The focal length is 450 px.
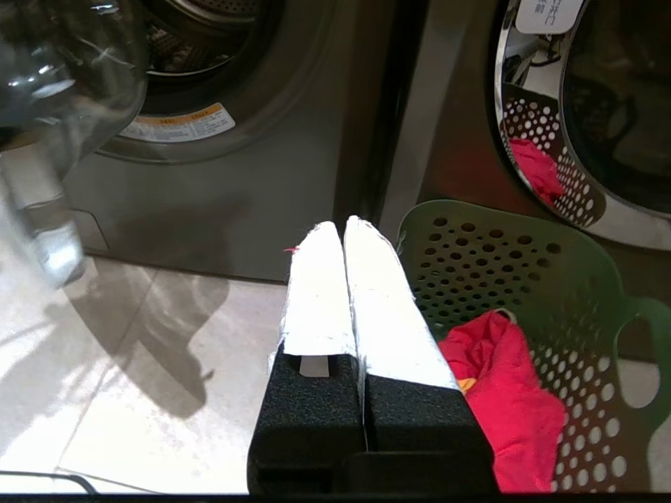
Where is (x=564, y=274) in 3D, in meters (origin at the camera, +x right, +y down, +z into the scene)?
(0.332, 0.034, 0.680)

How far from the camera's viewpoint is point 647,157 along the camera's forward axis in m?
0.569

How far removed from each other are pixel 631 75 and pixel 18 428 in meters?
0.985

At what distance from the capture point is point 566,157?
0.567 m

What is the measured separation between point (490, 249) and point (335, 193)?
0.253 m

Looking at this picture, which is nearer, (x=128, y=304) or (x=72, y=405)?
(x=72, y=405)

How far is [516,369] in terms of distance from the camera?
642 mm

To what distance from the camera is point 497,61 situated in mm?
498

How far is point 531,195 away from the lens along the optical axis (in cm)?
61.9

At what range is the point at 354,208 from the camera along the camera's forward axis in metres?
0.767

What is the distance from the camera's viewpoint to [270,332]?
33.82 inches

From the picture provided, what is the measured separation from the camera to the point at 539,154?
56.9cm

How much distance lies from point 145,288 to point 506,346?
678 millimetres

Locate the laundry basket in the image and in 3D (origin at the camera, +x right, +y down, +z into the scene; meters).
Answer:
[553,279], at (0.324, 0.041, 0.697)

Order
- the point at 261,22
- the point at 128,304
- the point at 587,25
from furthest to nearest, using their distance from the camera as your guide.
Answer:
1. the point at 128,304
2. the point at 261,22
3. the point at 587,25

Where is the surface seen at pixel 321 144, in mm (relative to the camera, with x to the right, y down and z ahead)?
(-22, -154, 652)

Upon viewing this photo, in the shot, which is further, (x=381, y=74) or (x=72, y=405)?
(x=72, y=405)

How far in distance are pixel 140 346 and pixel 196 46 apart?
0.538 m
